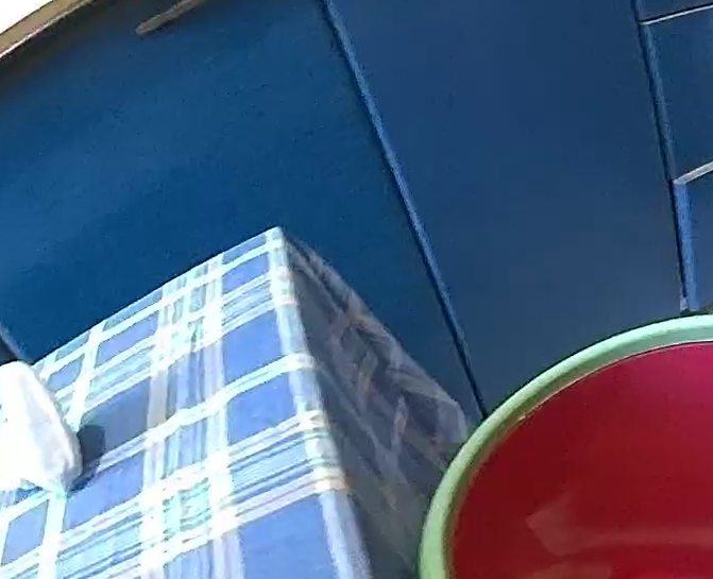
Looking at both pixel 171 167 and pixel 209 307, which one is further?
pixel 171 167

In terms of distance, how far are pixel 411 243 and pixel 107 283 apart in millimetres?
344

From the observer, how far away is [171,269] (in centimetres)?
67.4

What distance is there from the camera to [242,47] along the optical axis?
615 mm

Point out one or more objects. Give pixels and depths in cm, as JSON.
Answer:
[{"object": "red bowl", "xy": [700, 494], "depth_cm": 35.2}]

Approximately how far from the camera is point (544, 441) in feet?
1.080

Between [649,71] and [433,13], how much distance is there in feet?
1.032

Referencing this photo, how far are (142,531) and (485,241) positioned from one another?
608 millimetres

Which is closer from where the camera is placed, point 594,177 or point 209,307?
point 209,307

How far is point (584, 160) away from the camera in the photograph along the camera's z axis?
78.8cm

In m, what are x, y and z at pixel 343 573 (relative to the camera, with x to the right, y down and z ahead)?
(-0.005, 0.093, 0.200)

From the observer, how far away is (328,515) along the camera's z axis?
0.734ft

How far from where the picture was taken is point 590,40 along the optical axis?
72.5 cm

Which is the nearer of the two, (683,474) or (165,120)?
(683,474)

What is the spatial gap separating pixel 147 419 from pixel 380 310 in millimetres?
470

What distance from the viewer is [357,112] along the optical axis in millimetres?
679

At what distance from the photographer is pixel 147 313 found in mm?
449

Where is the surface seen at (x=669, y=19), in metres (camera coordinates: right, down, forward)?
(0.395, -0.380, 0.745)
